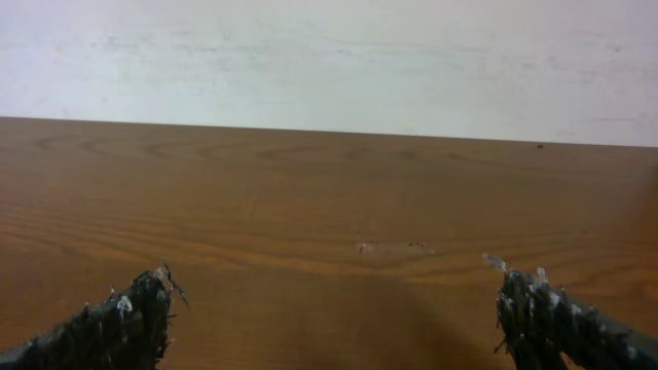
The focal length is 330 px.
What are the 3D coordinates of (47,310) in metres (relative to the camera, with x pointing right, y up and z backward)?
(-0.236, -0.108, -0.281)

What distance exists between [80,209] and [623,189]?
717mm

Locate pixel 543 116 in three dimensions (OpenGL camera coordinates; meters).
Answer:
(0.371, 0.114, -0.564)

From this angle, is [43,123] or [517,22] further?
[43,123]

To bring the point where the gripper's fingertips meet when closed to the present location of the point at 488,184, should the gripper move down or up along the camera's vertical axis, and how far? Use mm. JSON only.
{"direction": "up", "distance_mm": 34}

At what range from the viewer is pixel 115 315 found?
0.072 meters

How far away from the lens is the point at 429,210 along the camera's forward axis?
16.28 inches

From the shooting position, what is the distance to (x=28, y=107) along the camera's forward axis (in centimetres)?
64.1

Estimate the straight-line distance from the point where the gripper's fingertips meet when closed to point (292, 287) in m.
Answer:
0.224

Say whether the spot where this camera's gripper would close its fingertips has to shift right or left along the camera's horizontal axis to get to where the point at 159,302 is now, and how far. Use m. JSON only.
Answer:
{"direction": "left", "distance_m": 0.045}

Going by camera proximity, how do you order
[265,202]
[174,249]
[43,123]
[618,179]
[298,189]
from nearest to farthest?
1. [174,249]
2. [265,202]
3. [298,189]
4. [618,179]
5. [43,123]

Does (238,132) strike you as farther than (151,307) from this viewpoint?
Yes

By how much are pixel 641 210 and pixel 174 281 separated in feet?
1.830

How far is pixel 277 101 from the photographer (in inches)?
23.25

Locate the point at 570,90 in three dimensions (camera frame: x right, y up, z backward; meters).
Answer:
(0.400, 0.152, -0.541)

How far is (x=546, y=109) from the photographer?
55.8cm

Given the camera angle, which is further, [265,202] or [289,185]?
[289,185]

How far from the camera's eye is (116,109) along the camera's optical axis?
62.6cm

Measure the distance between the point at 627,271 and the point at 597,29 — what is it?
37.5 cm

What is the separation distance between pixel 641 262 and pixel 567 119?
11.95 inches

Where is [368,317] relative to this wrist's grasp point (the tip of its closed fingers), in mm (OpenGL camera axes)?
(36, -78, -187)

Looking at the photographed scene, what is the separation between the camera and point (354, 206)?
41.9cm

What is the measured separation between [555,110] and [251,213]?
527 mm

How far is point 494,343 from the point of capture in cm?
26.3

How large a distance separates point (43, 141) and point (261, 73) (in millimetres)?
387

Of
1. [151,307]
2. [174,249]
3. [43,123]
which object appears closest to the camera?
[151,307]

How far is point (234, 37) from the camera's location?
54.3 centimetres
